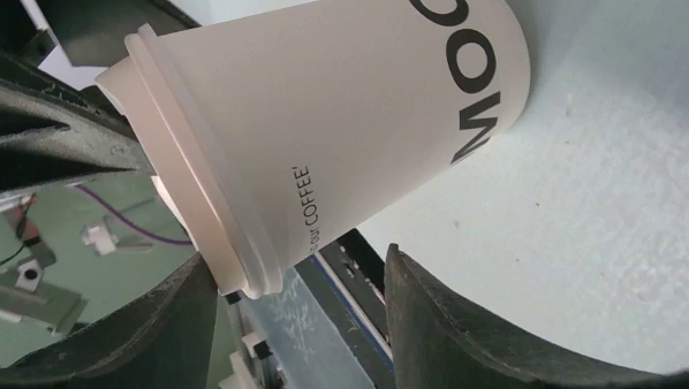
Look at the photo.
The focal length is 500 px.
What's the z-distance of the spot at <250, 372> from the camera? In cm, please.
about 108.0 cm

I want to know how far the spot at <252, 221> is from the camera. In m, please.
about 0.117 m

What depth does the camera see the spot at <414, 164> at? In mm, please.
about 150 mm

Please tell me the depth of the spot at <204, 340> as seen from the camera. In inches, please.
about 4.5 in

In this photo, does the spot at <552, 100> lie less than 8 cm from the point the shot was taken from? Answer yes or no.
no

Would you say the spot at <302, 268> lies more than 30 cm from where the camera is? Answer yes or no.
yes

